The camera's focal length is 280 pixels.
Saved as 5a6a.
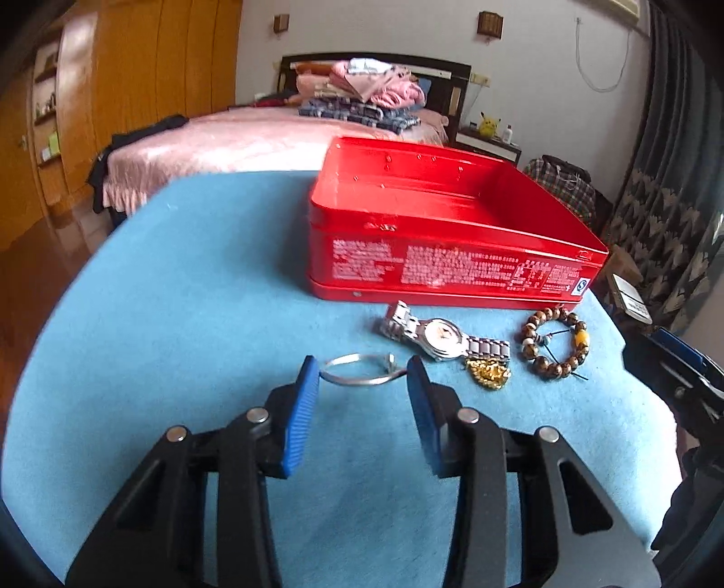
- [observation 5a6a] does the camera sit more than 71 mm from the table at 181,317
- Yes.
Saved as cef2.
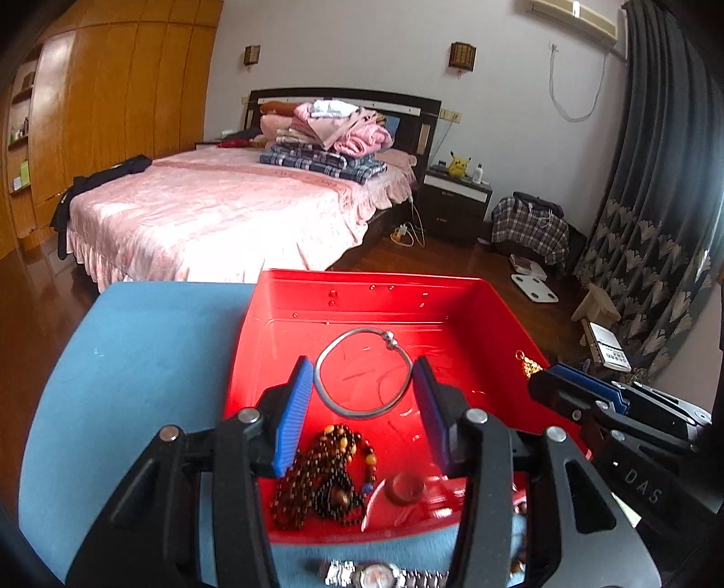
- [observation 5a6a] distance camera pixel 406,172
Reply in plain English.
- Along the camera's viewing axis, pixel 406,172 is 338 mm out.
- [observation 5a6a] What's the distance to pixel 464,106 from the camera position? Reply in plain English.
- Measured from the camera, pixel 464,106 is 1769 mm away.
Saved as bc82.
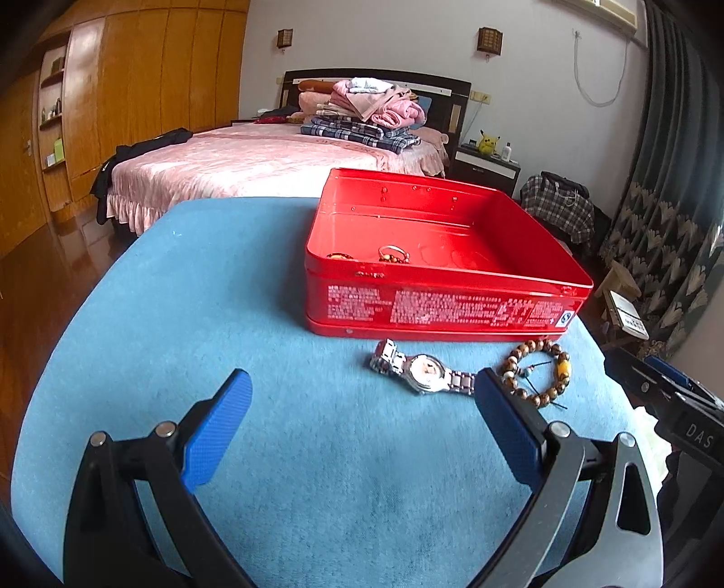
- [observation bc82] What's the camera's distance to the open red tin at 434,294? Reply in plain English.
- In camera coordinates, the open red tin at 434,294 has a depth of 178 mm.
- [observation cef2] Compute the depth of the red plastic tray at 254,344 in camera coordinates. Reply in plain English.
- By my estimate, the red plastic tray at 254,344 is 219 mm from the camera.
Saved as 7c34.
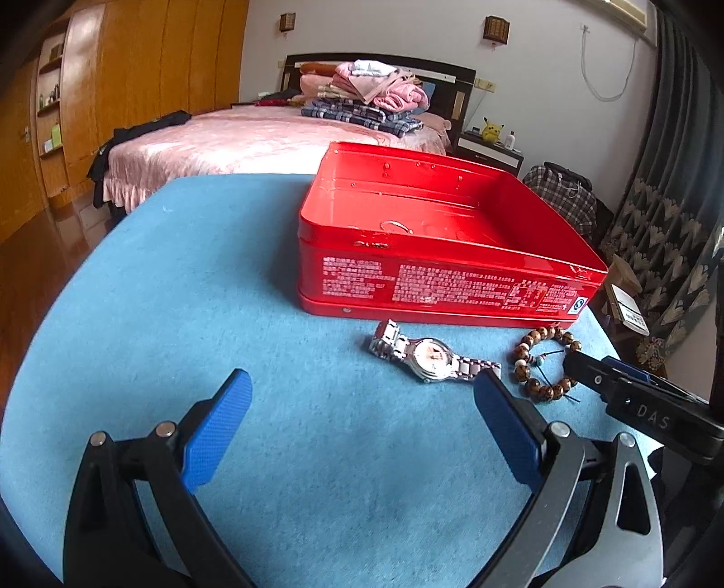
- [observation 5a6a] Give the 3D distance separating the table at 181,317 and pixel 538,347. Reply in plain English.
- The straight-line distance between the table at 181,317 and pixel 538,347 is 251 mm.
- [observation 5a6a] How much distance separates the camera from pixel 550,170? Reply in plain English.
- Relative to the camera, pixel 550,170 sits at a depth of 1517 mm.
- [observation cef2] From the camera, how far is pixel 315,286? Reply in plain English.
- The z-distance from the camera to pixel 315,286 is 275 mm.
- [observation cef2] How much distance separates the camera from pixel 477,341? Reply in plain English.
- The estimated depth of pixel 477,341 from the camera is 293 mm.
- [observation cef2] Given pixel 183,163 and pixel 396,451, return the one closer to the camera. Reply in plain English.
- Between pixel 183,163 and pixel 396,451, the one closer to the camera is pixel 396,451.
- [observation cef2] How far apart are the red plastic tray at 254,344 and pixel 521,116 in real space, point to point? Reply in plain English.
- Straight-line distance, the red plastic tray at 254,344 to pixel 521,116: 2352 mm.
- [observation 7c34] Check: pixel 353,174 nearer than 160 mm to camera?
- No.
